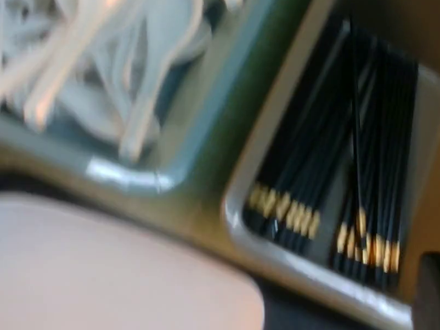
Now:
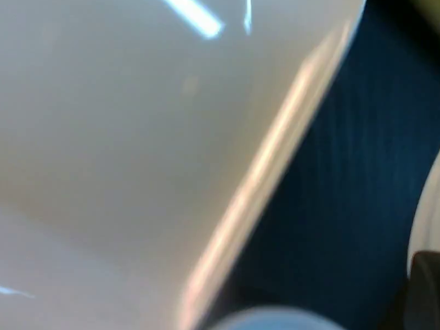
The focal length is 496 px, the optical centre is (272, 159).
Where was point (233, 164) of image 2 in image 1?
out of view
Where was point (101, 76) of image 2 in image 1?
out of view
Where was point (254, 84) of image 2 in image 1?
out of view
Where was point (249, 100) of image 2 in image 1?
out of view
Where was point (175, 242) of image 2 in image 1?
out of view
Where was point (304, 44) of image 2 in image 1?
out of view
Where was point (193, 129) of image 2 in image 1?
out of view
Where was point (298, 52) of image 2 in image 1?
out of view
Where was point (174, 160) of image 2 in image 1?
out of view
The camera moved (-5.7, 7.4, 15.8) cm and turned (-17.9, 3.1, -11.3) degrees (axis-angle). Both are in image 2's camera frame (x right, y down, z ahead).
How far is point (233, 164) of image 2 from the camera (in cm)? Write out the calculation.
Match in image 1: out of view, so can't triangulate
Depth ≈ 23.0 cm
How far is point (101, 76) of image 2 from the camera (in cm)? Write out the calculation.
Match in image 1: out of view, so can't triangulate
Depth ≈ 20.6 cm
